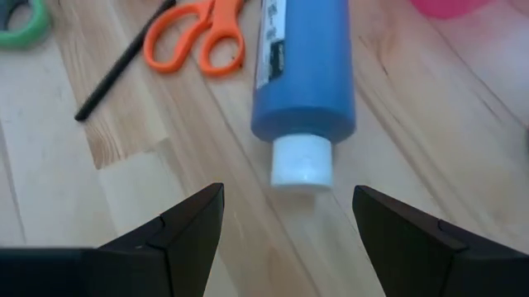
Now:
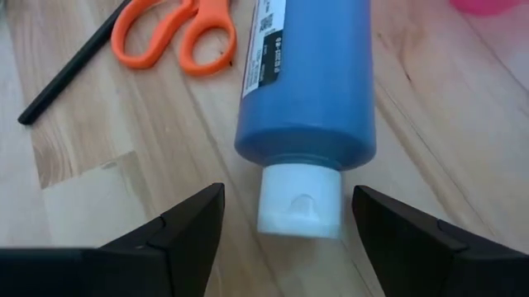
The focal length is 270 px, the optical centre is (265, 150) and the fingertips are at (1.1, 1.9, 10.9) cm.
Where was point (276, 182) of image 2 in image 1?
[284, 149]
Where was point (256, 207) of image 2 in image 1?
[269, 170]
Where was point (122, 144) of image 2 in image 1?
[158, 133]
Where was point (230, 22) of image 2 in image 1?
[238, 32]
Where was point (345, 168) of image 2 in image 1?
[336, 140]
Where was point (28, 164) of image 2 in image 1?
[84, 151]
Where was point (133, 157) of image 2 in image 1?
[168, 143]
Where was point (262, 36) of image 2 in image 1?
[268, 44]
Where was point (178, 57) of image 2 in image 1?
[198, 62]
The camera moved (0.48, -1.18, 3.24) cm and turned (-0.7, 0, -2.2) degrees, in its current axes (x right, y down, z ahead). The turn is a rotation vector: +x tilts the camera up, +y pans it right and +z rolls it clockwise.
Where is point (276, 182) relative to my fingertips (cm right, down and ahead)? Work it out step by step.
Same point in image 1: (284, 149)
Lens distortion: small
Corrected for the turn = (284, 149) rotated by (0.7, 0, 2.2) degrees = (284, 146)
Disparity in y = 146 - 182 = -36 px
Pixels from centre = 146 - 150 = -4 px
Depth = (focal length · move down - pixels from centre · move ahead) / disparity = (270 · (-1.18) - (-4) · 3.24) / (-36) = (-318.6 - (-12.96)) / (-36) = -305.64 / (-36) = 8.5 cm
Right of the camera = (x - centre x) · depth / focal length = (276 - 265) · 8.5 / 270 = 0.3 cm
Down from the camera = (y - centre y) · depth / focal length = (182 - 150) · 8.5 / 270 = 1.0 cm
Offset = (right, down, depth) - fingertips = (0.3, 1.0, 8.5) - (1.1, 1.9, 10.9) = (-0.8, -0.9, -2.4) cm
Would closing now pinch that exact spot? maybe
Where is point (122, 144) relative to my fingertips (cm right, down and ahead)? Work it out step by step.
Same point in image 1: (158, 133)
Lens distortion: small
Corrected for the turn = (158, 133) rotated by (0.7, 0, 2.2) degrees = (159, 126)
Disparity in x = 159 - 122 = 37 px
Pixels from centre = 159 - 265 = -106 px
Depth = (focal length · move right - pixels from centre · move ahead) / disparity = (270 · 0.48 - (-106) · 3.24) / 37 = (129.6 - (-343.44)) / 37 = 473.04 / 37 = 12.8 cm
Right of the camera = (x - centre x) · depth / focal length = (122 - 265) · 12.8 / 270 = -6.8 cm
Down from the camera = (y - centre y) · depth / focal length = (144 - 150) · 12.8 / 270 = -0.3 cm
Offset = (right, down, depth) - fingertips = (-6.8, -0.3, 12.8) - (1.1, 1.9, 10.9) = (-7.9, -2.2, 1.9) cm
Would closing now pinch that exact spot? no
